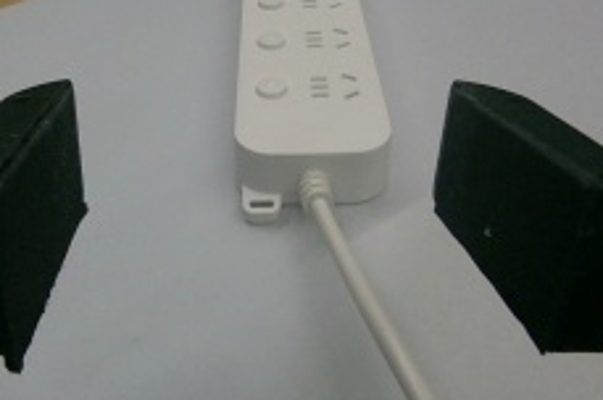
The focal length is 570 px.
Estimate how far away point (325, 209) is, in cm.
22.9
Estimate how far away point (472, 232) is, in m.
0.10
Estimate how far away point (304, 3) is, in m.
0.33
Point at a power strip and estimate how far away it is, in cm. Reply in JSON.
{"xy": [312, 111], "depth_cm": 25.9}
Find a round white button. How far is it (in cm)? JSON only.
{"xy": [269, 40], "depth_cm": 30.4}
